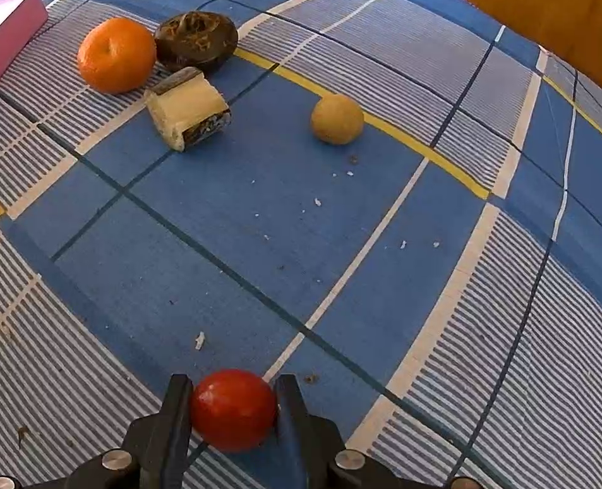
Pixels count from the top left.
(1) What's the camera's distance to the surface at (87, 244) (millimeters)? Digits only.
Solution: 140
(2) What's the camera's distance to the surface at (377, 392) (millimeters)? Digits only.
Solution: 129
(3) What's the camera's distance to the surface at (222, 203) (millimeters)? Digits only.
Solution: 157
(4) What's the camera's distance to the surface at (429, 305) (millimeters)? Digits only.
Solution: 148
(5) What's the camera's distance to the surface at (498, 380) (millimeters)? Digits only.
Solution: 136
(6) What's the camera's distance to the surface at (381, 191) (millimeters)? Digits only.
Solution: 170
